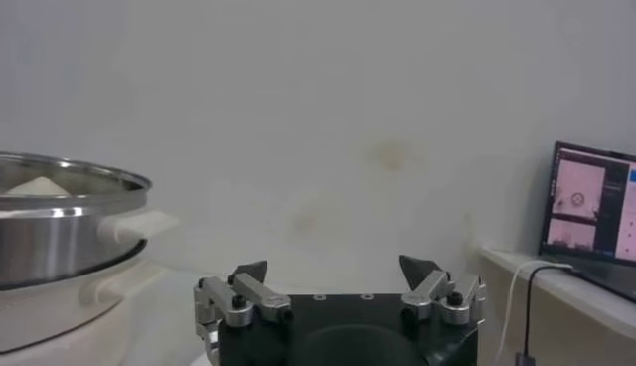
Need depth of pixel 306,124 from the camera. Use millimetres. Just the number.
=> 715
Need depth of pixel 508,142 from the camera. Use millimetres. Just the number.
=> 750
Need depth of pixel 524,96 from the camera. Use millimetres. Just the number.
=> 744
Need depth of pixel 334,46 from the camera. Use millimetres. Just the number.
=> 706
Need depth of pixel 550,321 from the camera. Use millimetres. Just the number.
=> 527
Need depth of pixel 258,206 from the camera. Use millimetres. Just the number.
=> 721
